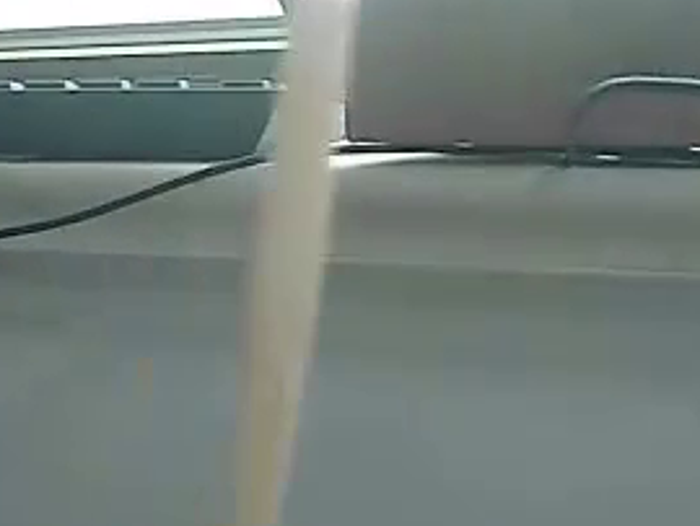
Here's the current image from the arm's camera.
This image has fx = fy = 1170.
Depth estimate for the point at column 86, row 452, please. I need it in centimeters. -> 41.6 centimeters
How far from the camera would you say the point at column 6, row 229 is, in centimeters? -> 32.8 centimeters
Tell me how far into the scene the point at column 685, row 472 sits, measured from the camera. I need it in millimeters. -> 352 millimeters
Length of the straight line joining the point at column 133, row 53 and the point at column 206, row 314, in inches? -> 17.6 inches
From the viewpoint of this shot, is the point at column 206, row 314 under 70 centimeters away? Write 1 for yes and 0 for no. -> 1
